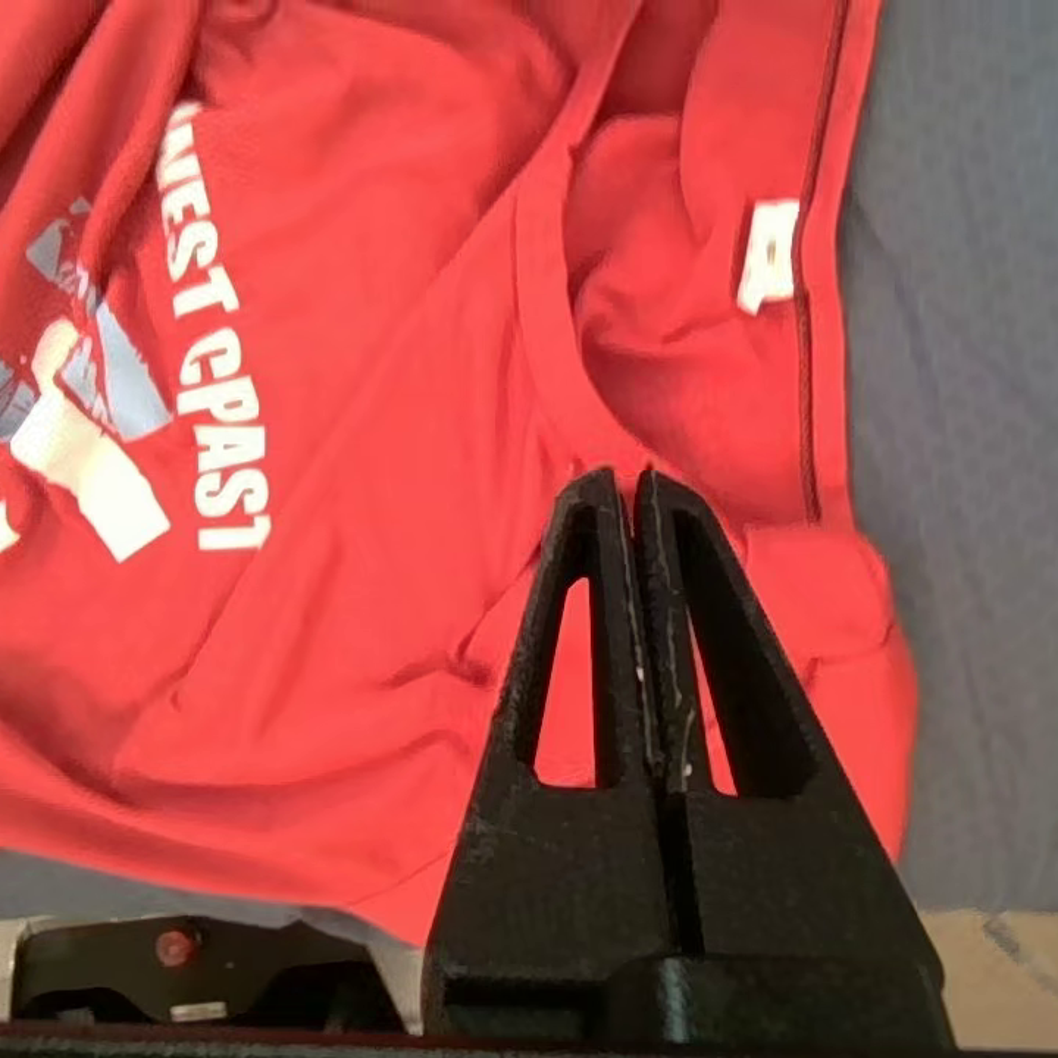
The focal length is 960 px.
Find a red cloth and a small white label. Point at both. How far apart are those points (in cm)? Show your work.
Red cloth: at (296, 254), depth ≈ 27.6 cm
Small white label: at (766, 284), depth ≈ 26.4 cm
Difference across the image ≈ 13.4 cm
Depth difference = 27.6 - 26.4 = 1.2 cm
Total distance = √(difference across the image² + depth difference²) = √(13.4² + 1.2²) = 13.5 cm
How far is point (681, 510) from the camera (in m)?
0.118
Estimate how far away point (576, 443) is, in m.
0.259
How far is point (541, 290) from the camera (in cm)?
26.1
